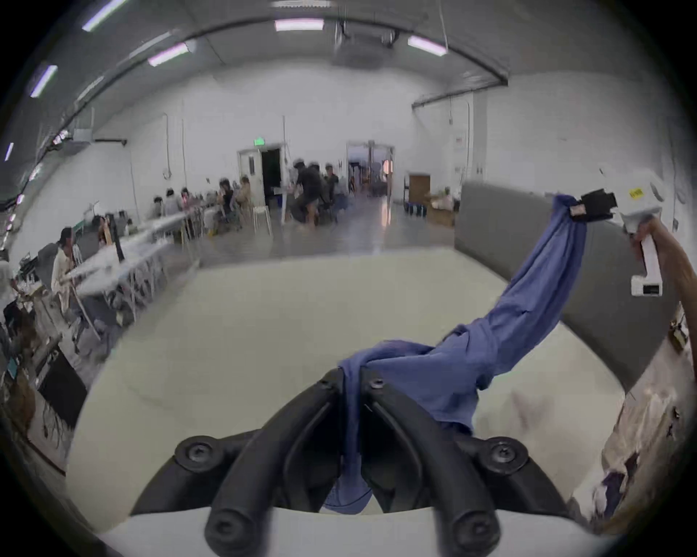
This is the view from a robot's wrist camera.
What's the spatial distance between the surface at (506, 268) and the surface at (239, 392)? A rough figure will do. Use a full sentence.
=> As the crow flies, the surface at (506, 268) to the surface at (239, 392) is 133 centimeters.
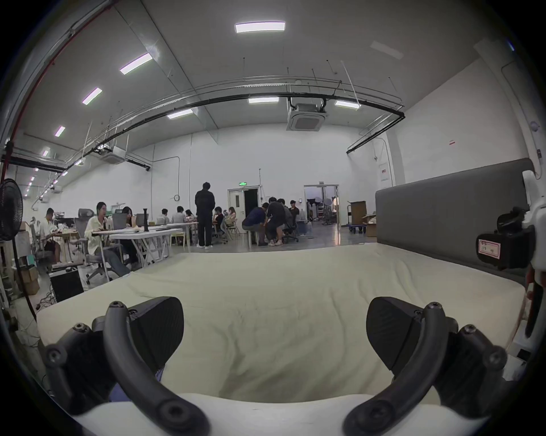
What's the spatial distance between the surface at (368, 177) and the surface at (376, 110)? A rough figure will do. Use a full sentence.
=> As the crow flies, the surface at (368, 177) to the surface at (376, 110) is 340 centimeters.
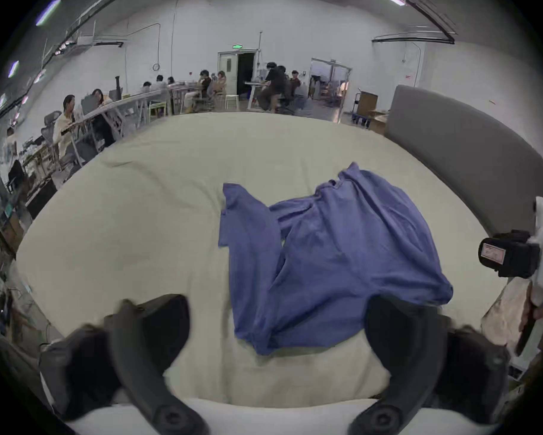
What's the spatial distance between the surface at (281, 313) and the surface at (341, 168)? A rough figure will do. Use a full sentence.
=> As the crow flies, the surface at (281, 313) to the surface at (341, 168) is 48 centimeters.
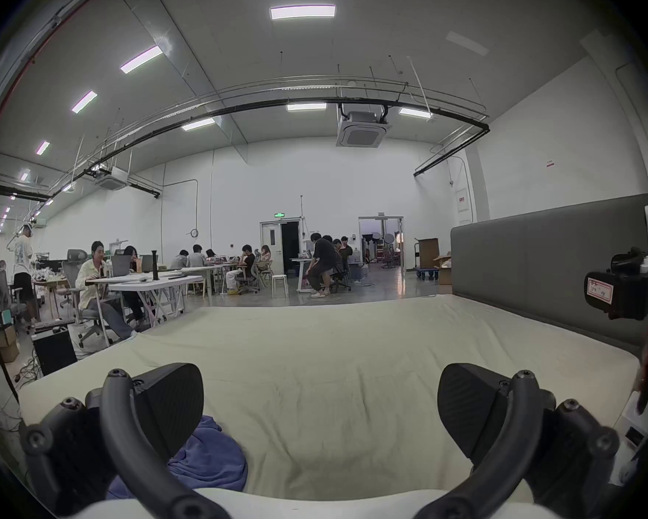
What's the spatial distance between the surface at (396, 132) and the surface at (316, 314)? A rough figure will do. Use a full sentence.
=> As the crow flies, the surface at (396, 132) to the surface at (316, 314) is 801 centimeters.
